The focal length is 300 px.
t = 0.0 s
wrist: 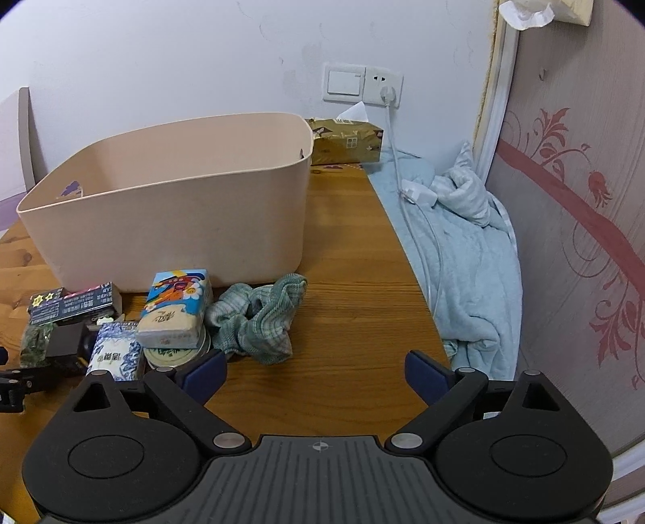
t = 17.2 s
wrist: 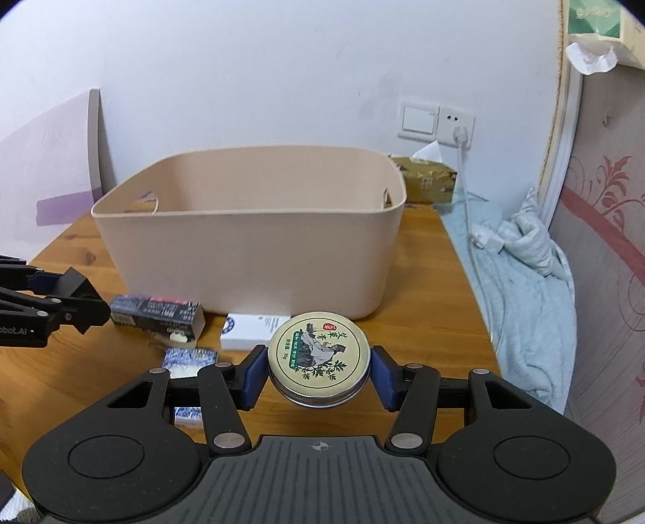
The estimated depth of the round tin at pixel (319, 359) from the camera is 13.0 cm.
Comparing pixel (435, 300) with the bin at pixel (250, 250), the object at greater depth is pixel (435, 300).
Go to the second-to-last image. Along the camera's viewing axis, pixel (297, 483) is 4.5 cm out.
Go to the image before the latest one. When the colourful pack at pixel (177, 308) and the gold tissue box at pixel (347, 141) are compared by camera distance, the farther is the gold tissue box.
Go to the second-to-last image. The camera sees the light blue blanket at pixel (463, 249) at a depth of 45.6 cm.
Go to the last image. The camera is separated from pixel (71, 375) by 21.2 cm.
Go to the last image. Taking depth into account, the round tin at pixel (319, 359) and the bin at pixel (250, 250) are 11.8 cm apart.
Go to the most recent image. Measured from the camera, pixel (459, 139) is 56.4 cm away.
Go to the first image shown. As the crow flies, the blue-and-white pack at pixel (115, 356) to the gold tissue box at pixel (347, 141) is 46.0 cm.
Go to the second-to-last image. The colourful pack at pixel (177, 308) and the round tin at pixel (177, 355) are 3.4 cm apart.
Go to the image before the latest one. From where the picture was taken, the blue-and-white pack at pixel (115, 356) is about 18.3 cm away.
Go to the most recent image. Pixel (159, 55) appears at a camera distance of 49.2 cm.
